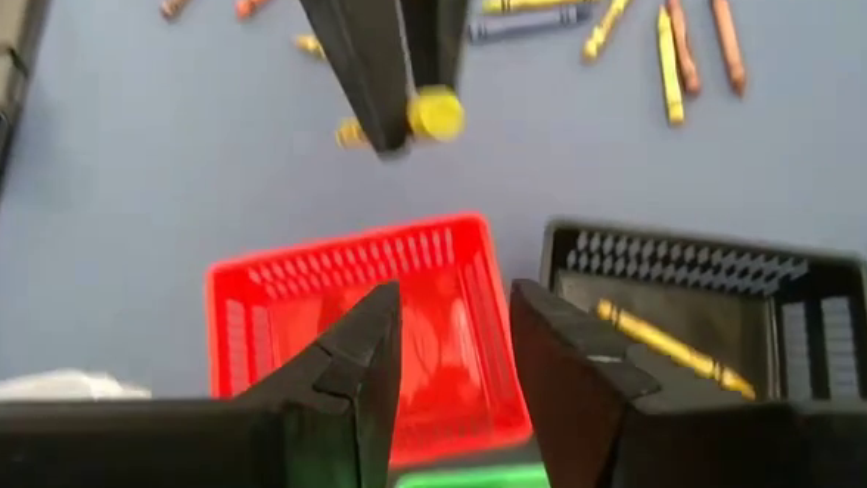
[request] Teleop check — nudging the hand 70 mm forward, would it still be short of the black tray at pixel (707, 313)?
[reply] Yes.
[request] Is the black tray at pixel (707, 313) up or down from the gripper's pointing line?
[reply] Down.
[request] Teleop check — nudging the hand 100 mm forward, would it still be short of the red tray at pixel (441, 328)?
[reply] Yes.
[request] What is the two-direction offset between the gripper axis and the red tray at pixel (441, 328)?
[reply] 9 mm right, 102 mm down.
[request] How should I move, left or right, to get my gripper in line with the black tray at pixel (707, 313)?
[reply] Right.
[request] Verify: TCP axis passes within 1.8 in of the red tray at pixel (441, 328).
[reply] No.
